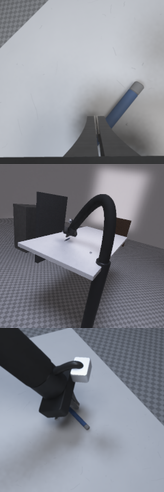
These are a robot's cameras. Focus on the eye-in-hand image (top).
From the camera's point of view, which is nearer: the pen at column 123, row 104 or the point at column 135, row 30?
the pen at column 123, row 104
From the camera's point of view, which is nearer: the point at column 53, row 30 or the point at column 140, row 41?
the point at column 140, row 41
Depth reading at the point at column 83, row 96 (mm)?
153 millimetres
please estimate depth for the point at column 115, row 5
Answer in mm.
168 millimetres
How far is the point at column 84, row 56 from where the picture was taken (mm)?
164 millimetres
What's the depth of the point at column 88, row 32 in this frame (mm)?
169 millimetres
